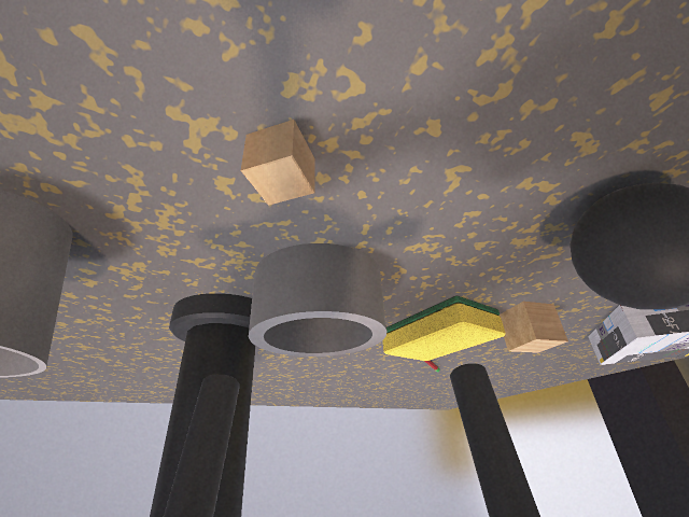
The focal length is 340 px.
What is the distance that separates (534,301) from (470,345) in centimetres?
7.4

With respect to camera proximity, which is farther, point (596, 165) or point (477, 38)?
point (596, 165)

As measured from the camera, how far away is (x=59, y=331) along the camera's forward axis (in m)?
0.336

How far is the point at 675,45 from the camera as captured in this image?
125 millimetres

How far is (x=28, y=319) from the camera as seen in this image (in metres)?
0.158

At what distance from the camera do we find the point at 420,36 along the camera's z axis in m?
0.119

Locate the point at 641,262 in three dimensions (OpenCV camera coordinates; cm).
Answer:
(13.8, 0.2, 15.9)

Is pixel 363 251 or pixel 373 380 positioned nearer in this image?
pixel 363 251

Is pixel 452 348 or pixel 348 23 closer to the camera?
pixel 348 23

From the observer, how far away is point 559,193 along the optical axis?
0.634ft

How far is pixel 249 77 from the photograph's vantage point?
12.8 cm

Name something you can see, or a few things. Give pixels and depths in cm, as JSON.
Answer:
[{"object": "box", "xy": [642, 335], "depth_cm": 32.3}, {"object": "sponge", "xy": [444, 330], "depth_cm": 30.7}, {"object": "block", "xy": [279, 163], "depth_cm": 13.5}, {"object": "ball", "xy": [636, 247], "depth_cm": 15.9}, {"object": "cube", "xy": [532, 327], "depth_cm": 31.1}]

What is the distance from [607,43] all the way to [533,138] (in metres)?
0.042

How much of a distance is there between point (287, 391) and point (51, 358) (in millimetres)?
368

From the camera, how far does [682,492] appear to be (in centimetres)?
105.8

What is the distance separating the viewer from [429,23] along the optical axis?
115 millimetres

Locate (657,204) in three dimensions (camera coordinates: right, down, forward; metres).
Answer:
(0.146, -0.025, 0.159)

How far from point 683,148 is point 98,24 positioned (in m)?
0.254
